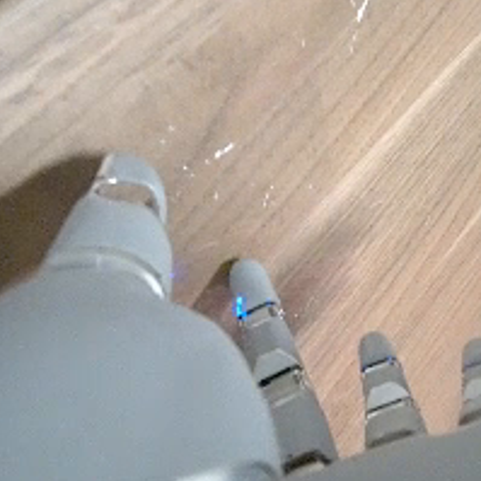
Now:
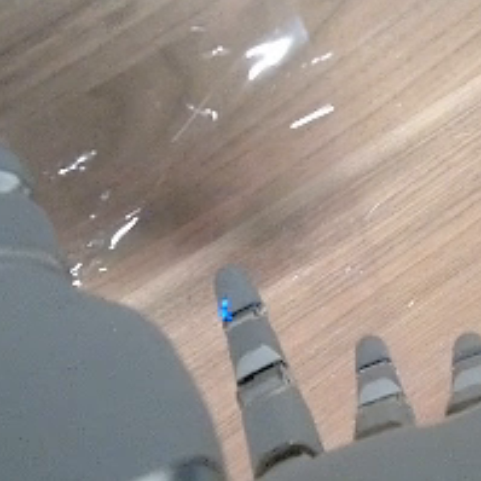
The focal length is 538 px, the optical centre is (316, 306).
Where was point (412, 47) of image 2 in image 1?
[311, 123]
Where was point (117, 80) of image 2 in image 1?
out of view
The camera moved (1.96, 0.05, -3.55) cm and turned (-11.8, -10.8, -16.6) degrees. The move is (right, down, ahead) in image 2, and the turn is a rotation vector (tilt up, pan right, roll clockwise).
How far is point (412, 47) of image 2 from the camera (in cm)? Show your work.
Same point in image 1: (311, 123)
Lens distortion: small, but non-square pixels can throw off triangulation
Depth ≈ 21.7 cm
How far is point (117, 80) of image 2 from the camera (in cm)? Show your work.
Same point in image 1: out of view, so can't triangulate
Depth ≈ 16.8 cm
